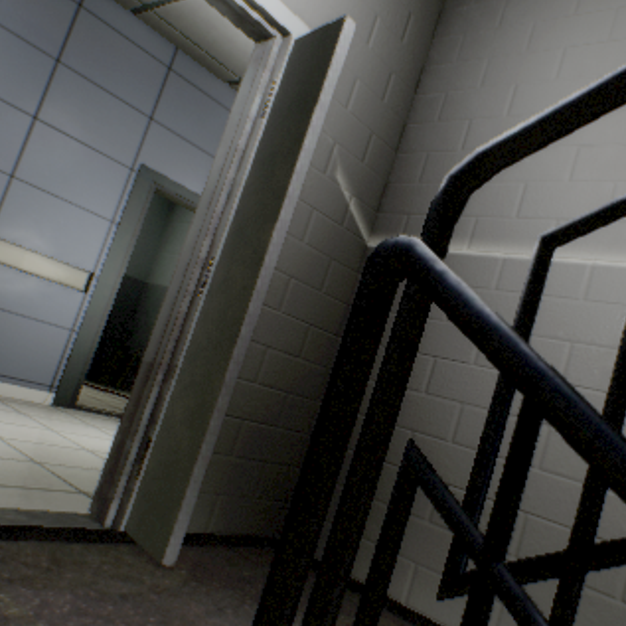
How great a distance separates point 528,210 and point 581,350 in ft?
2.26

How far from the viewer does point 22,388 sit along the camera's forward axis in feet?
17.9

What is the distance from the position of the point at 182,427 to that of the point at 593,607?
5.13 ft

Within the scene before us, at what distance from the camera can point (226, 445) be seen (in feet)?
9.15

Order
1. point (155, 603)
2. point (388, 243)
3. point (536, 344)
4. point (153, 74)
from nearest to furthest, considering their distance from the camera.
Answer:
point (388, 243)
point (155, 603)
point (536, 344)
point (153, 74)

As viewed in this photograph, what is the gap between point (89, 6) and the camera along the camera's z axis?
550cm

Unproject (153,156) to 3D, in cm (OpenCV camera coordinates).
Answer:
(-135, -136, 598)

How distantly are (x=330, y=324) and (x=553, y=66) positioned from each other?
157 centimetres

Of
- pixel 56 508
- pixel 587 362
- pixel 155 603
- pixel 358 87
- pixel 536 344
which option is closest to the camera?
pixel 155 603

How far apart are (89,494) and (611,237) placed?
2.46 m

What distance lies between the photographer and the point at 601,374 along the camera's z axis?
7.13 feet

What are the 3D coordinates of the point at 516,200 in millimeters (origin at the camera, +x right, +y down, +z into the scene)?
(900, -488, 2675)

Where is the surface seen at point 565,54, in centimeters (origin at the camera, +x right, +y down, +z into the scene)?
(114, -115, 273)

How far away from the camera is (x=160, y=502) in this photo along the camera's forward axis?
2.33 metres

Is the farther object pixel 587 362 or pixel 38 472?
pixel 38 472

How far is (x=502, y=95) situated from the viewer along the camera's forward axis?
9.56 ft

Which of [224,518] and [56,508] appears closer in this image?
[56,508]

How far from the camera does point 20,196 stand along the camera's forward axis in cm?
533

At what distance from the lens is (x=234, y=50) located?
5.66 meters

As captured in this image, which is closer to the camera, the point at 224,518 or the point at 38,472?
the point at 224,518

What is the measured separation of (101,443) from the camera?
440 centimetres

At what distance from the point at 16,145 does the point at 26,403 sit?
1969 mm

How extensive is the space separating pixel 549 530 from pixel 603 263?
1025mm
